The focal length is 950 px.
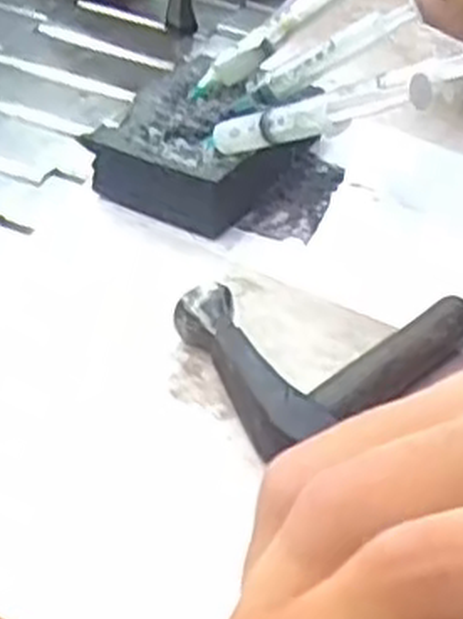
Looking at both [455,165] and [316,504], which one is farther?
[455,165]

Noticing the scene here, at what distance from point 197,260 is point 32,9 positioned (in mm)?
452

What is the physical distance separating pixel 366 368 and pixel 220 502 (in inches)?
3.24

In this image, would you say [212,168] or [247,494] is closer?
[247,494]

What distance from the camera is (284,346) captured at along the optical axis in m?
0.429

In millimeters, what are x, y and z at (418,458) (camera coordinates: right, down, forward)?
(30, 24, 150)

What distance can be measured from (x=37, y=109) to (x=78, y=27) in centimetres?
15.6

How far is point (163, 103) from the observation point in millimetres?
524

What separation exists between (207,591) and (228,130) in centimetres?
22.7

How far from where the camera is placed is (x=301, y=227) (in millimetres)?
500

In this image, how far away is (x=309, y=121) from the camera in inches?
17.18

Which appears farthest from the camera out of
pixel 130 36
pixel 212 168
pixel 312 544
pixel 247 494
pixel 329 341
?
pixel 130 36

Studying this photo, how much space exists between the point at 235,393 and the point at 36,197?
0.279m

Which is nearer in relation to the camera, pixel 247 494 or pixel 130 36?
pixel 247 494

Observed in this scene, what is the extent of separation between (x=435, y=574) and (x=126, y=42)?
73.2cm

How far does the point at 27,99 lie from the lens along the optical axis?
2.333 feet

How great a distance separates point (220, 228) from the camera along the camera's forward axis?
486 mm

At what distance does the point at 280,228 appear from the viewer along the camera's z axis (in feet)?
1.647

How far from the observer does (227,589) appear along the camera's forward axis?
368 mm

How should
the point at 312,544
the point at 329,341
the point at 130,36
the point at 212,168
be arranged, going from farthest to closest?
the point at 130,36 → the point at 212,168 → the point at 329,341 → the point at 312,544

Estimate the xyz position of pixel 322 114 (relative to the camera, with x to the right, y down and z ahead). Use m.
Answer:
(0.042, -0.088, 0.432)

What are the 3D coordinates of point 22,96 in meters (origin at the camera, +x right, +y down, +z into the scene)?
(-0.153, -0.156, 0.715)

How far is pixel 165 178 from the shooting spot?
483mm
